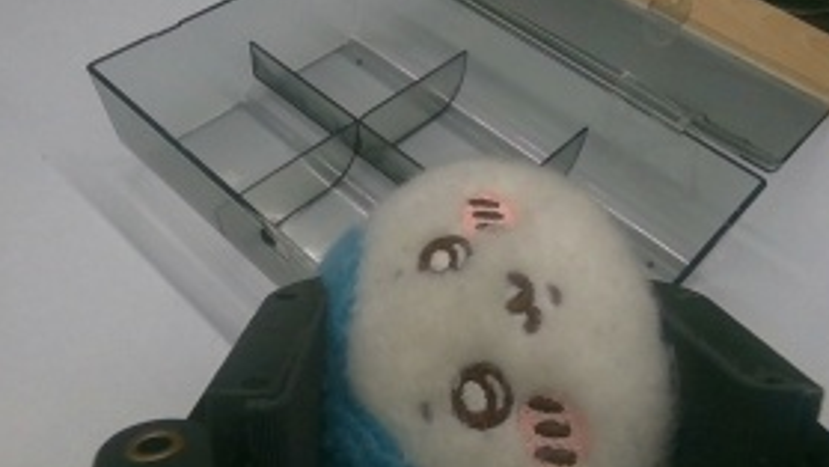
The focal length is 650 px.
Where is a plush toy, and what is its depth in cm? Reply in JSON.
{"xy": [500, 397], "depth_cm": 7.1}
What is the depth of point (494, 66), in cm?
25.0
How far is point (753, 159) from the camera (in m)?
0.207
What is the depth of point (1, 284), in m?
0.210
